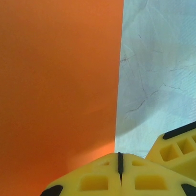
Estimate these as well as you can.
### Find: distance between gripper tips and the sheet located at (40, 72).
5.7 cm.

